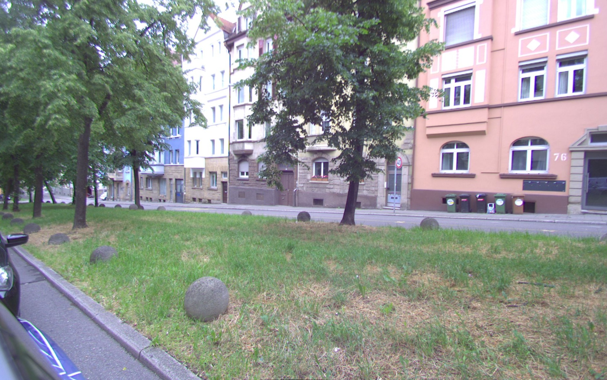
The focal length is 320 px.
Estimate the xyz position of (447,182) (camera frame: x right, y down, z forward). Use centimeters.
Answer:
(792, -33, 1680)

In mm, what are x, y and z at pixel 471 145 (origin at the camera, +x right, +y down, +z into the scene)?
(8739, -2116, 15977)

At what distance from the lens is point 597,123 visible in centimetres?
1284

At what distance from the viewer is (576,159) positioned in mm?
13239

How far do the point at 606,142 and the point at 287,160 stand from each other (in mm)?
13584

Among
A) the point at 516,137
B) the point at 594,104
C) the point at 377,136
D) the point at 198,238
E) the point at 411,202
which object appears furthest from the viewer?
the point at 411,202

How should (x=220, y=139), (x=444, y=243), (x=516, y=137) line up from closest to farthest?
(x=444, y=243)
(x=516, y=137)
(x=220, y=139)

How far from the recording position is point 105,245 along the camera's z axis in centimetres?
748

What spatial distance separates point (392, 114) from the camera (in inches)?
287

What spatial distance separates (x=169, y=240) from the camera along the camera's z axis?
7.33m

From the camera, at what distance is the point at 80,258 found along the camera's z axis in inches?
253

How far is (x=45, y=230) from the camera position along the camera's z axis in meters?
11.6

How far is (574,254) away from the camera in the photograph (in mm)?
4626

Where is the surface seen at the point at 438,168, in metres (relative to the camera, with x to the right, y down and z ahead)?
(7.56, -1.07, 17.14)

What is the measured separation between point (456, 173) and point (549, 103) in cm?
475

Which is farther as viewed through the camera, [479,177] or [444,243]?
[479,177]

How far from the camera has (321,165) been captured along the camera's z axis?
25581 millimetres

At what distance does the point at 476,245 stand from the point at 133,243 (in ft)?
24.1

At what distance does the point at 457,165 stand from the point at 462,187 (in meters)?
1.19

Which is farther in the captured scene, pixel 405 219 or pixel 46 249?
pixel 405 219

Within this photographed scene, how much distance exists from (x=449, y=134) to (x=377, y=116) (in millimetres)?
10792

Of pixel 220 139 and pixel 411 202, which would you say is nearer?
pixel 411 202

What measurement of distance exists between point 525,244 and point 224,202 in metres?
27.7
